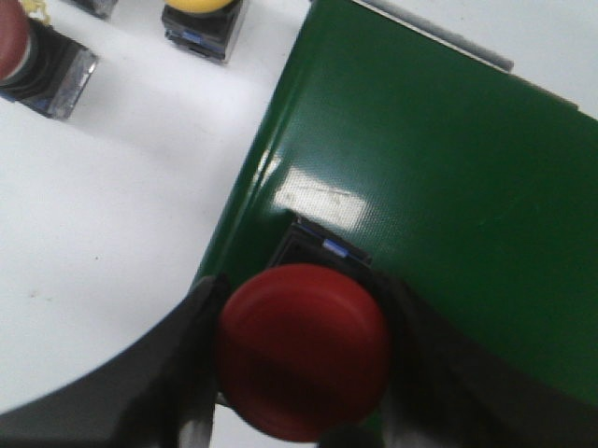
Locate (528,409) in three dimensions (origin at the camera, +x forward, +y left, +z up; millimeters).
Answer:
(65, -32, -29)

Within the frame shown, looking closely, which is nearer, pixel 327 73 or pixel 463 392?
pixel 463 392

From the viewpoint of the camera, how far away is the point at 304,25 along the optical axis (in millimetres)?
175

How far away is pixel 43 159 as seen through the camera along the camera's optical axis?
22.8 cm

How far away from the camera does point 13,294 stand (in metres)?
0.230

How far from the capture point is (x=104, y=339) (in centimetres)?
23.6

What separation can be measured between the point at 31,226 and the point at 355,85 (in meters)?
0.173

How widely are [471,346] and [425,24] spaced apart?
127mm

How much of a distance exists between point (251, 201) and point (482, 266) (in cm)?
9.4

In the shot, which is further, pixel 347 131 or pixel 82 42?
pixel 82 42

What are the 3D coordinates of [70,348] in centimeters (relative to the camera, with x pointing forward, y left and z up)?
(23.4, 11.6, -7.4)

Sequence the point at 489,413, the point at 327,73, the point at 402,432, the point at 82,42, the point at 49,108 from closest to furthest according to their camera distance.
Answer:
the point at 489,413 < the point at 402,432 < the point at 327,73 < the point at 49,108 < the point at 82,42

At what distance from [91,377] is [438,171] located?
5.54 inches

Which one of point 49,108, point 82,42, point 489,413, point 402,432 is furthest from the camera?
point 82,42

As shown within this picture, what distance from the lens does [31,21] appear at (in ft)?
0.600

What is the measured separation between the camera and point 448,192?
0.178 m

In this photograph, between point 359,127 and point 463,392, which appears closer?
point 463,392

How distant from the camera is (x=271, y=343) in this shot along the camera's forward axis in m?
0.101

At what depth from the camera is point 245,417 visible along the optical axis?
0.342ft

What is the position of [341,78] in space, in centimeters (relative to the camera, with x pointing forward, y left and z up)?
(17.1, -1.6, 4.6)

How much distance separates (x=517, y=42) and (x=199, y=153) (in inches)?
7.10

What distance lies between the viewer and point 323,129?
0.171 meters
